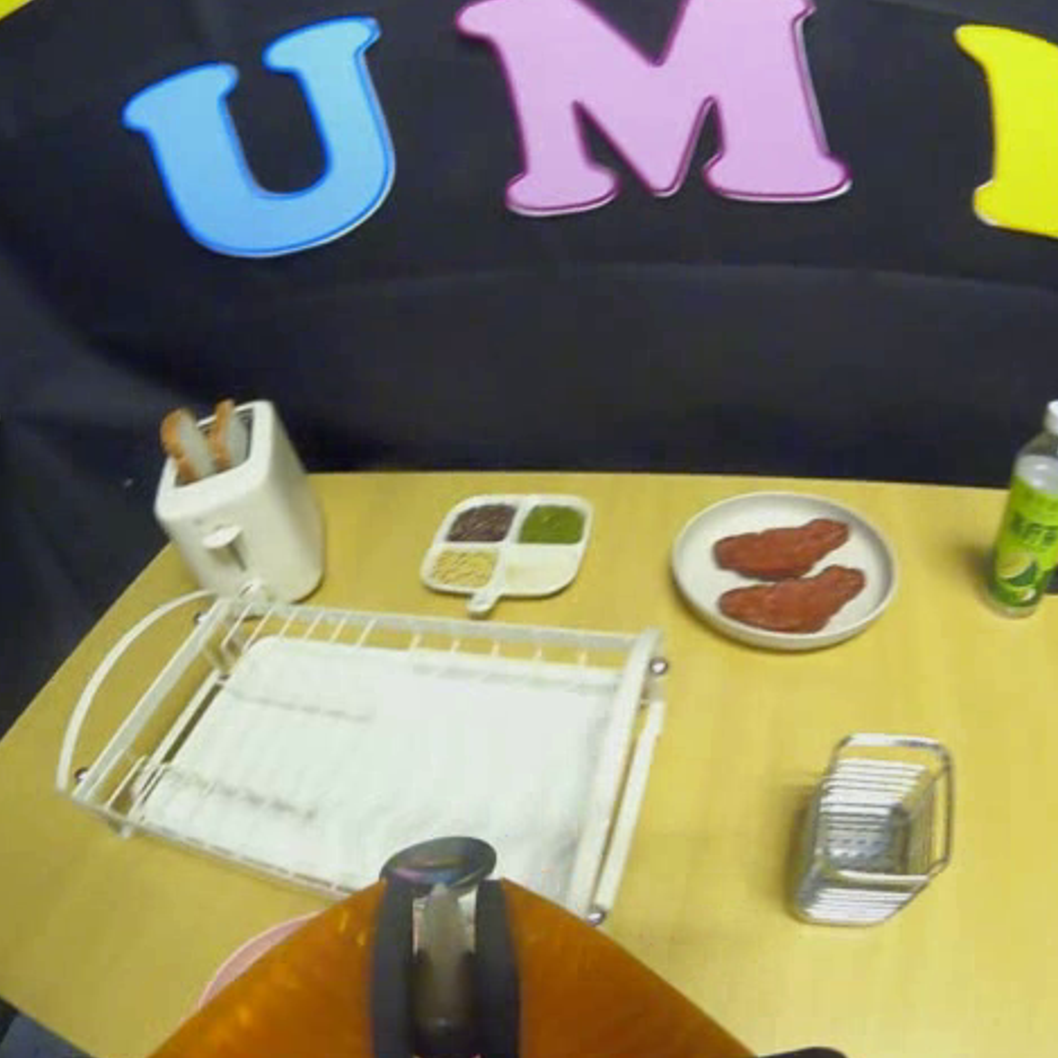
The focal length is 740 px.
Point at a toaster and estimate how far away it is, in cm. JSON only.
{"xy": [242, 513], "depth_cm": 64.0}
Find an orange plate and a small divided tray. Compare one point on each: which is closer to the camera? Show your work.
Orange plate: pixel (321, 1018), depth ≈ 8.8 cm
Small divided tray: pixel (508, 549), depth ≈ 73.1 cm
Depths: 8.8 < 73.1
Closer to the camera: orange plate
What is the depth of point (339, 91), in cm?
59.9
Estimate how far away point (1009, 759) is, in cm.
42.1
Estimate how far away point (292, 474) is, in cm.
74.9
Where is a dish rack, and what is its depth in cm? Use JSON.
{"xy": [366, 747], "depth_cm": 55.9}
